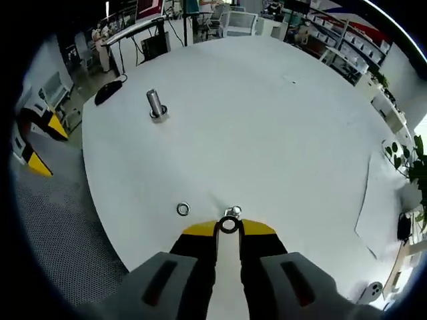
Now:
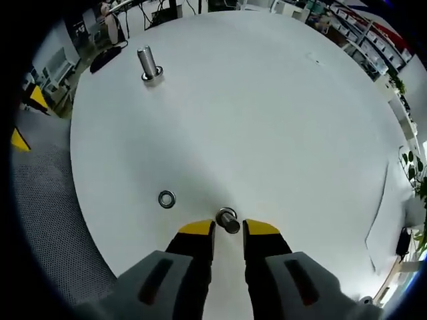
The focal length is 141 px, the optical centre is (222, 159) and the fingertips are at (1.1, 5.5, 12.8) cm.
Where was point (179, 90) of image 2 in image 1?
[183, 125]
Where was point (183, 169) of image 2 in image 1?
[192, 186]
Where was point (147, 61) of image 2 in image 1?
[154, 103]
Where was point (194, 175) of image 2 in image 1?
[201, 189]
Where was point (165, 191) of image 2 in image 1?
[181, 203]
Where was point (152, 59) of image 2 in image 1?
[158, 101]
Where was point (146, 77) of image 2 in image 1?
[154, 115]
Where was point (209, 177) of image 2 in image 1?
[213, 189]
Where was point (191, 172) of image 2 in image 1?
[199, 187]
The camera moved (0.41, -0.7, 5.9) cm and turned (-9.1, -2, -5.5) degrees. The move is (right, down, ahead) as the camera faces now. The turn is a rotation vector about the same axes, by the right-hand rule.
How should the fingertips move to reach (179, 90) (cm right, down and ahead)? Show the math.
In image 1: (183, 125)
Lens distortion: too large to triangulate
Depth by eye ≈ 18.1 cm
Right of the camera ≈ -6.2 cm
Down from the camera ≈ -10.0 cm
Offset = (right, down, depth) - fingertips = (-6.2, -10.0, 18.1) - (1.1, 5.5, 12.8) = (-7.3, -15.5, 5.3) cm
Between the fingers? no
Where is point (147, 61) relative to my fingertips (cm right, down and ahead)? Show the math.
In image 1: (154, 103)
Lens distortion: too large to triangulate
Depth by eye ≈ 14.2 cm
Right of the camera ≈ -10.7 cm
Down from the camera ≈ -13.8 cm
Offset = (right, down, depth) - fingertips = (-10.7, -13.8, 14.2) - (1.1, 5.5, 12.8) = (-11.8, -19.3, 1.4) cm
Between the fingers? no
